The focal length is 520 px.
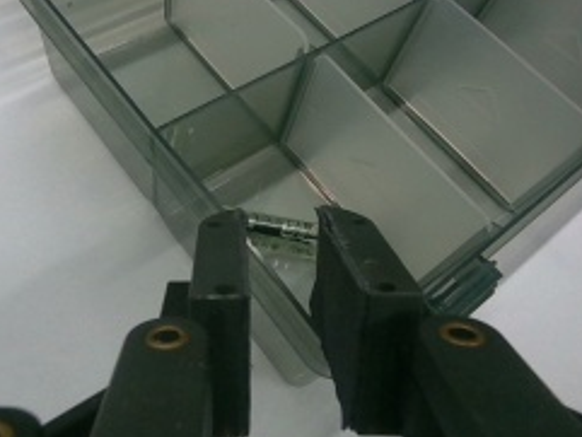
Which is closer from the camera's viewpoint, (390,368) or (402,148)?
(390,368)

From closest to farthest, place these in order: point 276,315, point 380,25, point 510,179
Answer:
point 276,315 < point 380,25 < point 510,179

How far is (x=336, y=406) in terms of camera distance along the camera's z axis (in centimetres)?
13.7

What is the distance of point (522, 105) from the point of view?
0.16 m

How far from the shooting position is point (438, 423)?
63 mm

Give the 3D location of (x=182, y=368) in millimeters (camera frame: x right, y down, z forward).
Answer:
(-12, 17, 59)

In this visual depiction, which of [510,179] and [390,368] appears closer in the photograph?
[390,368]

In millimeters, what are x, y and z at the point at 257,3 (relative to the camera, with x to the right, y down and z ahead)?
(-9, -58, 141)

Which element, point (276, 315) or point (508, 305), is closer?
point (276, 315)

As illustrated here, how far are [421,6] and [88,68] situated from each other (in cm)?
9.8

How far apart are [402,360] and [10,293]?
10.6 centimetres

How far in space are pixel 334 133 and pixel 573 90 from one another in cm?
9.8

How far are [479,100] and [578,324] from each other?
0.242 feet

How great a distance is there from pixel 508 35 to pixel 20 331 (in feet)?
0.62

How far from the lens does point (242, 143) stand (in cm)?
15.2

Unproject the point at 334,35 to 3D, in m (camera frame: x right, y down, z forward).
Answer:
(0.016, -0.069, 0.197)

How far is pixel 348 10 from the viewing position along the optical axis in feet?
0.61

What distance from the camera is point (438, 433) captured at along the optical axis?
6.3 centimetres

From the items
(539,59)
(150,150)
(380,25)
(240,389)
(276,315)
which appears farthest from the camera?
(539,59)

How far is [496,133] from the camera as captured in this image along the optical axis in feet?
0.55

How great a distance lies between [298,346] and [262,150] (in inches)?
3.35

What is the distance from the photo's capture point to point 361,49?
15.6cm

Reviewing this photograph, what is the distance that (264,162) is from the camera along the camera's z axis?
0.543 feet
